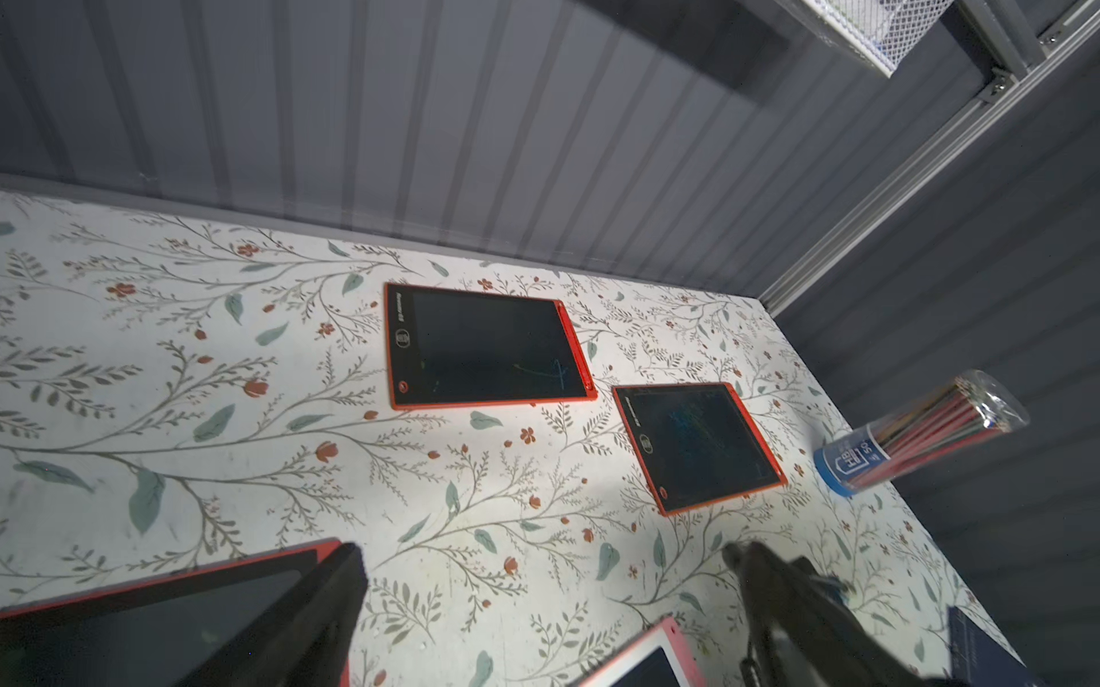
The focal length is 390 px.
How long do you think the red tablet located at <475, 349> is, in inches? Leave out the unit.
8.7
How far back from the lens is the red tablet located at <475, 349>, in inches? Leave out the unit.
16.2
